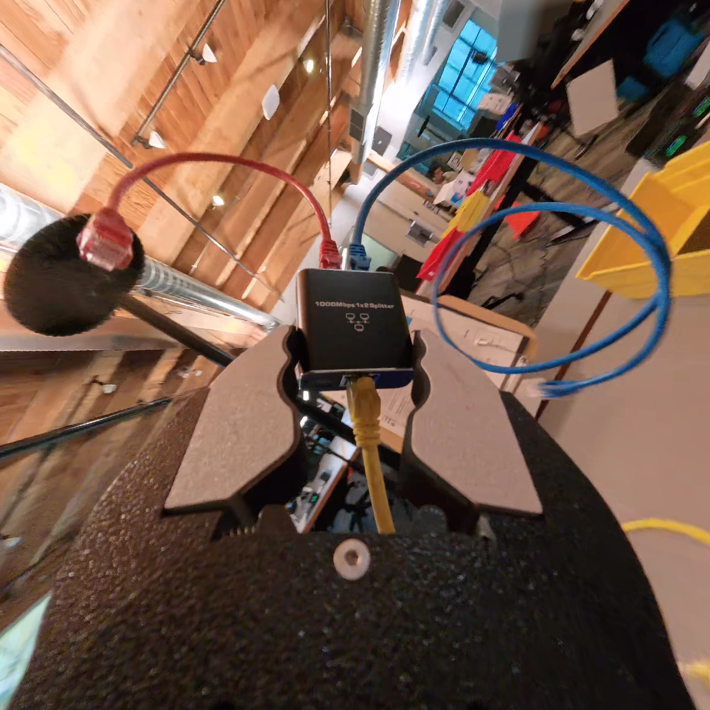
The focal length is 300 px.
The z-distance from the camera to the surface at (133, 343) is 280.9cm.
The z-distance from the camera to the surface at (74, 709) is 3.5cm.
The z-distance from the camera to the surface at (373, 326) is 13.8cm.
